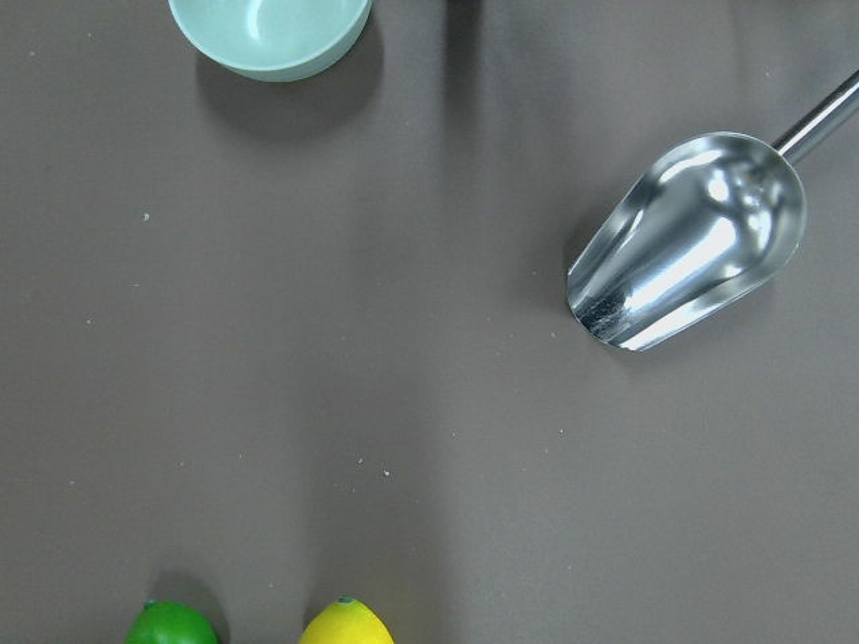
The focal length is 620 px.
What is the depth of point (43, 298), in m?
0.437
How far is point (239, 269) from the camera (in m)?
0.427
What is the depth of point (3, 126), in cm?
45.2
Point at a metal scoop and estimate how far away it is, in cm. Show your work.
Pixel: (708, 224)
Edge pixels: (686, 142), (766, 279)
Span in pixels = √((766 - 686)² + (279 - 142)²) = 159 px
Physical span ≈ 9.6 cm
Distance from the camera = focal length × physical span / span in pixels = 620 × 9.6 / 159 = 37.4 cm
